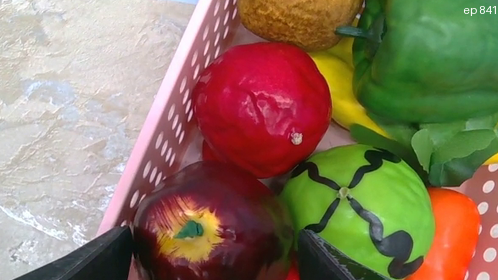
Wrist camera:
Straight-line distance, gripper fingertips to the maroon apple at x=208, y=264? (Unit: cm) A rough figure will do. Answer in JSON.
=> {"value_cm": 2}
